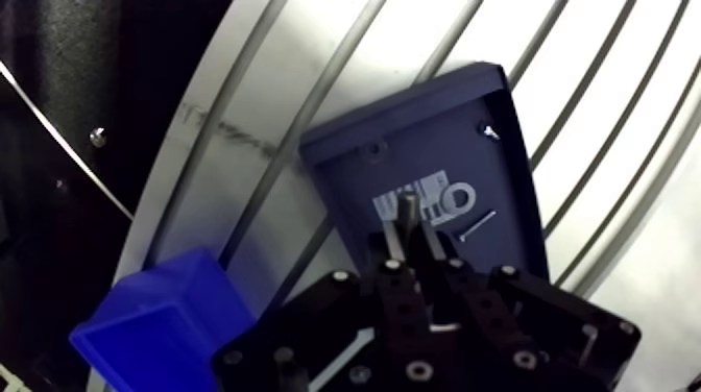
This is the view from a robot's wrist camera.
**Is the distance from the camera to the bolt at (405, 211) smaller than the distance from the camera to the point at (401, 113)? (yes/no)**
Yes

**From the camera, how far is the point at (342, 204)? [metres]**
Roughly 0.255 metres

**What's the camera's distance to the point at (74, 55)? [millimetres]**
Roughly 1096 millimetres

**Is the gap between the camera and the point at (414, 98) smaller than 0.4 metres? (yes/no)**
Yes

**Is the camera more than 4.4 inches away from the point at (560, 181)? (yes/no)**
Yes

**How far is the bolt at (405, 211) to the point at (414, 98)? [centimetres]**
Roughly 7.1 centimetres

